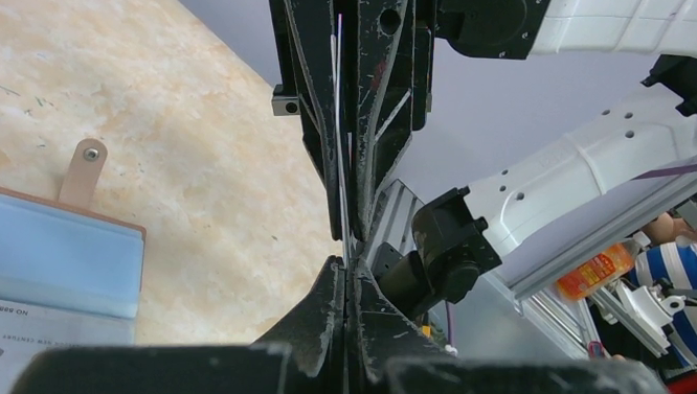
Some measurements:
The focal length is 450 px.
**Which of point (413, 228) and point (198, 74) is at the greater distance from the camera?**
point (198, 74)

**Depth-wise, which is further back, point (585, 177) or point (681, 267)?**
point (681, 267)

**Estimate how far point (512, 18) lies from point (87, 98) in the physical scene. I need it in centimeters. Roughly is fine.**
about 37 centimetres

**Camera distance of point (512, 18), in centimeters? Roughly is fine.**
about 26 centimetres

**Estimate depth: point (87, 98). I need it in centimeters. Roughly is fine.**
about 41 centimetres

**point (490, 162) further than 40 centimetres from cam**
yes

